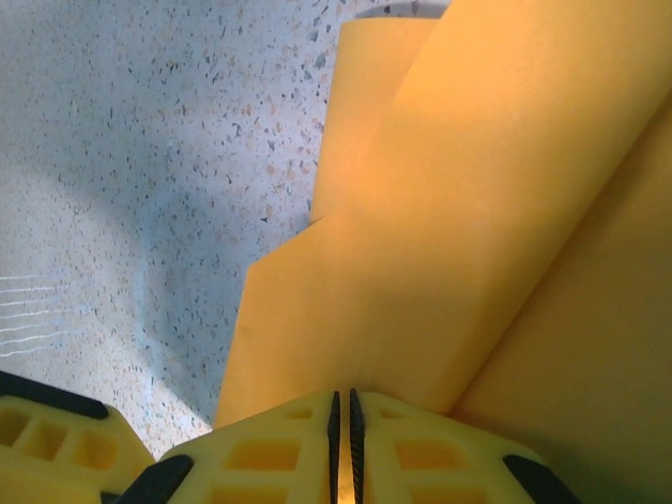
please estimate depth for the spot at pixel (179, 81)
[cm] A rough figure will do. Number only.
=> 15
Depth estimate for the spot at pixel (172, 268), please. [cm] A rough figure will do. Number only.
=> 16
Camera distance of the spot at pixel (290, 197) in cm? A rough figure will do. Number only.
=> 11
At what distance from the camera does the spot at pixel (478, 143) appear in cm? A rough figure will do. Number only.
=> 7
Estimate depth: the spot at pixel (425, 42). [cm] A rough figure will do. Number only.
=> 8
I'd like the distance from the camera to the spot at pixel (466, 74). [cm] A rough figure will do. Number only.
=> 7
